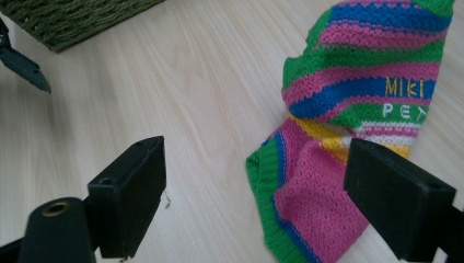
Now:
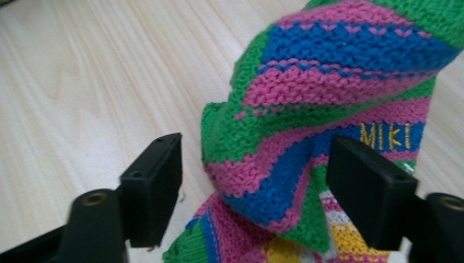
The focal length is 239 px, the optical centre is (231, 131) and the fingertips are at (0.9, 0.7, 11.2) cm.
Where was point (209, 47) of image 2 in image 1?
[279, 37]
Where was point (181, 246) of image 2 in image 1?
[259, 154]
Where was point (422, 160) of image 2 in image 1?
[433, 109]
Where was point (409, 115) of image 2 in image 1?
[423, 74]
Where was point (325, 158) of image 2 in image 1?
[361, 98]
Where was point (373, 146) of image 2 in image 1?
[395, 92]
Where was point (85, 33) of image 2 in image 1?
[194, 27]
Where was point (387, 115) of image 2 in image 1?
[406, 73]
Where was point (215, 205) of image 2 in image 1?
[284, 126]
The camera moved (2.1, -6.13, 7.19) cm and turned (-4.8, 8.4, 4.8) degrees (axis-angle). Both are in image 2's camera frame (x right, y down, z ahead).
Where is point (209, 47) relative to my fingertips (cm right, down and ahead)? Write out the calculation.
In image 1: (279, 37)
Lens distortion: small
With the camera's turn undone = (279, 37) rotated by (4.8, -8.4, -4.8) degrees = (235, 12)
Disparity in y = 12 - 47 = -35 px
Pixels from centre = 12 - 131 = -119 px
Depth = (focal length * move down - pixels from centre * move ahead) / disparity = (239 * (-6.13) - (-119) * 7.19) / (-35) = (-1465.07 - (-855.61)) / (-35) = -609.46 / (-35) = 17.4 cm
Right of the camera = (x - centre x) * depth / focal length = (209 - 231) * 17.4 / 239 = -1.6 cm
Down from the camera = (y - centre y) * depth / focal length = (47 - 131) * 17.4 / 239 = -6.1 cm
From the fingertips = (right, down, depth) - fingertips = (-1.6, -6.1, 17.4) - (0.9, 0.7, 11.2) = (-2.5, -6.8, 6.2) cm
If I closed now, would that point be between the fingertips? no
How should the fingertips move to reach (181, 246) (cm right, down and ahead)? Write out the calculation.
In image 1: (259, 154)
Lens distortion: small
With the camera's turn undone = (259, 154) rotated by (4.8, -8.4, -4.8) degrees = (225, 133)
Disparity in y = 133 - 246 = -113 px
Pixels from centre = 133 - 131 = 2 px
Depth = (focal length * move down - pixels from centre * move ahead) / disparity = (239 * (-6.13) - 2 * 7.19) / (-113) = (-1465.07 - 14.38) / (-113) = -1479.45 / (-113) = 13.1 cm
Right of the camera = (x - centre x) * depth / focal length = (181 - 231) * 13.1 / 239 = -2.7 cm
Down from the camera = (y - centre y) * depth / focal length = (246 - 131) * 13.1 / 239 = 6.3 cm
From the fingertips = (right, down, depth) - fingertips = (-2.7, 6.3, 13.1) - (0.9, 0.7, 11.2) = (-3.6, 5.6, 1.9) cm
If I closed now, would that point be between the fingertips? no
